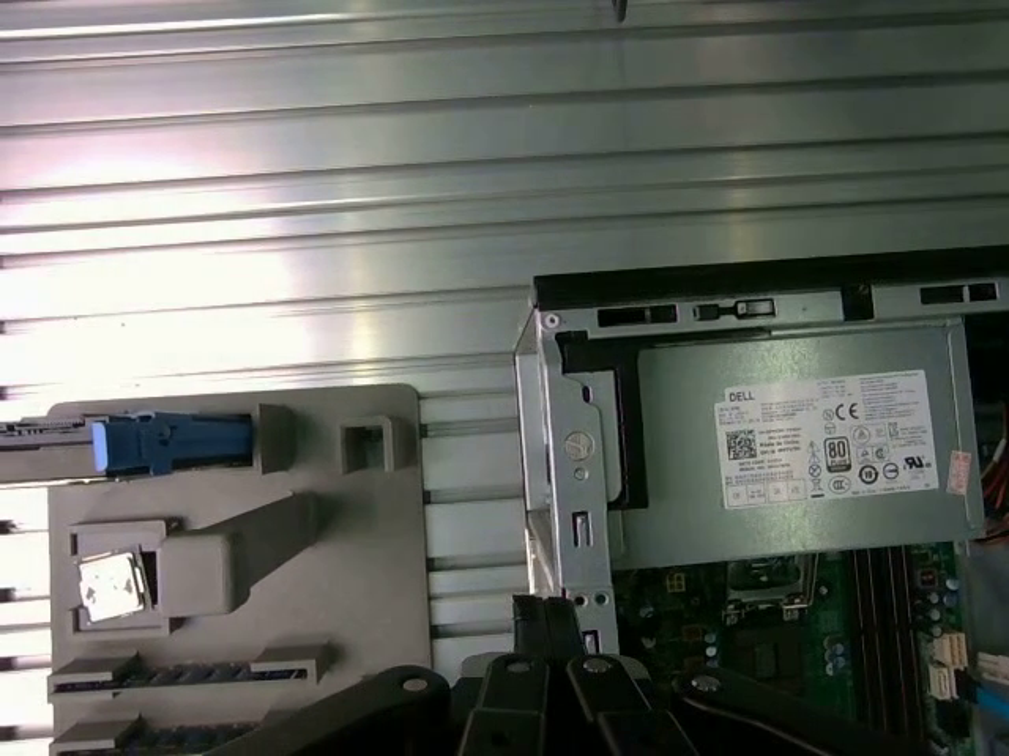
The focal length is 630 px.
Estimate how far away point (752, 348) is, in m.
0.218
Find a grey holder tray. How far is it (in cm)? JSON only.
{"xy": [372, 552], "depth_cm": 36.3}
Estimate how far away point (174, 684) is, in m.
0.333
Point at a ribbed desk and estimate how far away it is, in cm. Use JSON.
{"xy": [473, 159], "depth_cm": 38.0}
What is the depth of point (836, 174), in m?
0.385
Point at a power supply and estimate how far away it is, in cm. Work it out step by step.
Position in the image: (789, 457)
Edge pixels: (780, 335), (799, 550)
Size in the image = √((799 − 780)² + (550 − 335)²) = 216 px
Real size ≈ 7.6 cm
Depth = focal length × real size ÷ size in the image = 630 × 7.6 ÷ 216 = 22.2 cm
